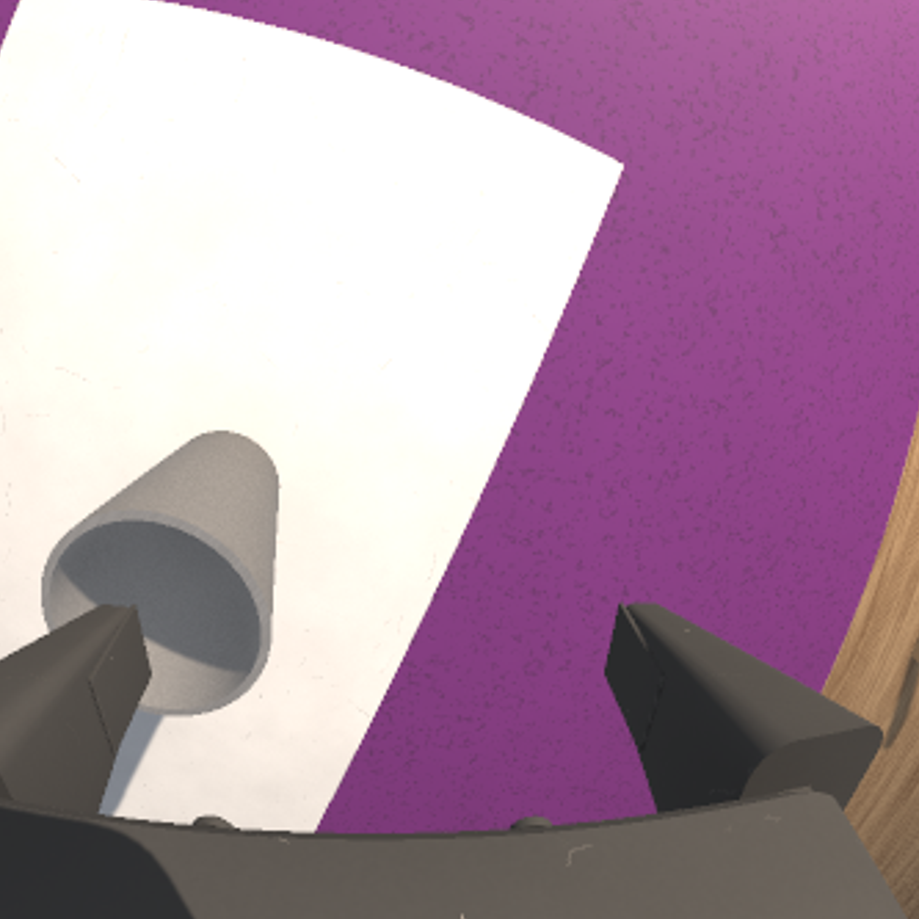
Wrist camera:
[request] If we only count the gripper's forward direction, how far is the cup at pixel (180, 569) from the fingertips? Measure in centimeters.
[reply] 11.9 cm
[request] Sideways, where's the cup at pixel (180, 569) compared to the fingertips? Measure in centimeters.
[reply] 8.1 cm left
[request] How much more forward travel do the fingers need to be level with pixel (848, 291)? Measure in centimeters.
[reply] 16.7 cm
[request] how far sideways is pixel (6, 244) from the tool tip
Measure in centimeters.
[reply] 16.2 cm left
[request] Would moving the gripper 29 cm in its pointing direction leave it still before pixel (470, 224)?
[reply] no
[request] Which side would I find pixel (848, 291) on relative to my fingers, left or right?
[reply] right
